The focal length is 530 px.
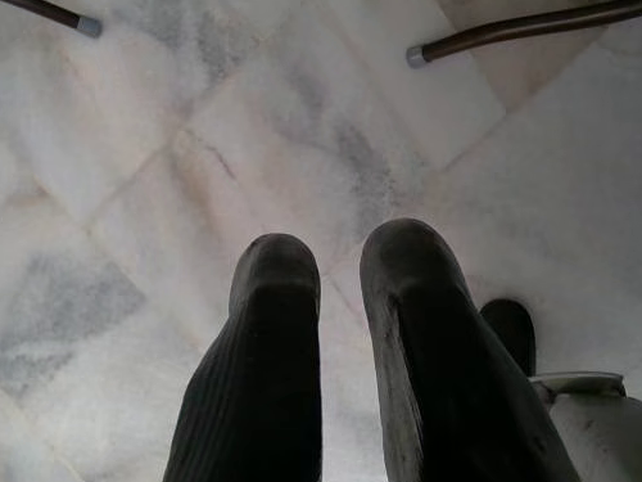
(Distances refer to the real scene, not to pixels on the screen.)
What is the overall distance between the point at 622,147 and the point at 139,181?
628mm

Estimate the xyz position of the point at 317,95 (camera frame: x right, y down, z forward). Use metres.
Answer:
(-0.006, -0.193, 0.709)

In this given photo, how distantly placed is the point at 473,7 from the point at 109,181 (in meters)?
0.542

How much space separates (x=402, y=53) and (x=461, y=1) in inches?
3.83

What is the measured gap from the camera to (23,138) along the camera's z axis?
76.8 centimetres

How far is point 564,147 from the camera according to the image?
670mm

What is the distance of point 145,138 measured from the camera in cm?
74.0

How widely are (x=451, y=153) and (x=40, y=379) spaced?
0.660 metres

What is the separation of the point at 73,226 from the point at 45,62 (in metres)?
0.245

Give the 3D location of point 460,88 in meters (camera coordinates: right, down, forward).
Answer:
(0.177, -0.195, 0.686)

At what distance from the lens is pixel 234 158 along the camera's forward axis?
0.722m

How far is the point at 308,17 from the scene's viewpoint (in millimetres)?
713

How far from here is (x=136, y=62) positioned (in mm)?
743

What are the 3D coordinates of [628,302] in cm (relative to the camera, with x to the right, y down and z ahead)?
(37.0, 7.4, 65.9)

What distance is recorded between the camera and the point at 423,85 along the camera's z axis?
0.692 m

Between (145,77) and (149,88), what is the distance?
1.6 centimetres

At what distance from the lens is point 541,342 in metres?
0.675

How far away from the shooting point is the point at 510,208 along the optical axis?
67.6 cm
